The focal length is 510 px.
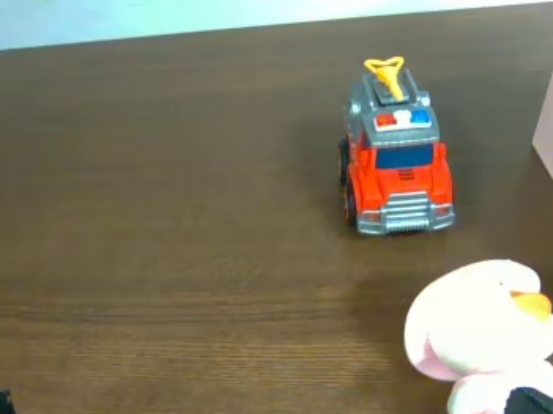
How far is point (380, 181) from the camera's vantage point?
29.7 centimetres

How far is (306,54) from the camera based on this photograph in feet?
1.740

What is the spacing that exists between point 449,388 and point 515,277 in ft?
0.199

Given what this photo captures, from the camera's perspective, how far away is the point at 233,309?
0.289 m

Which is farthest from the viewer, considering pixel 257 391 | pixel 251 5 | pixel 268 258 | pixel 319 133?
pixel 251 5

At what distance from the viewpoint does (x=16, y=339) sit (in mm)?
288

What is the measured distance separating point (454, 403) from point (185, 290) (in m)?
0.164

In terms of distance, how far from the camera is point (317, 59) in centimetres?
51.8

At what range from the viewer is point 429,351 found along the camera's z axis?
227mm

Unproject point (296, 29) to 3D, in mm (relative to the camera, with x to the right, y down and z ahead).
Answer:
(22, -197, 582)

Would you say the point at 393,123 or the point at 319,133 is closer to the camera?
the point at 393,123

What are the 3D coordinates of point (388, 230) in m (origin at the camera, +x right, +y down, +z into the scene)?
(0.066, 0.014, 0.306)

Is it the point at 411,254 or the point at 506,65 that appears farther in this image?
the point at 506,65

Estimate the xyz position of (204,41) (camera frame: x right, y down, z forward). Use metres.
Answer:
(-0.082, -0.185, 0.585)

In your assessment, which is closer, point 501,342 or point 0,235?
point 501,342

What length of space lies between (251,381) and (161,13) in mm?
489

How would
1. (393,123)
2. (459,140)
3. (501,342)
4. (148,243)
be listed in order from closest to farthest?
(501,342)
(393,123)
(148,243)
(459,140)

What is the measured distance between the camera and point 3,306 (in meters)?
0.309

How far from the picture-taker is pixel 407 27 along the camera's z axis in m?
0.553

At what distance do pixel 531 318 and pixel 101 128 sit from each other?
15.08 inches

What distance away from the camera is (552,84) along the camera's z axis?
1.116ft

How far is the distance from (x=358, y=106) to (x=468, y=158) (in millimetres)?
104

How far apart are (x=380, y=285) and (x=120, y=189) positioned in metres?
0.212
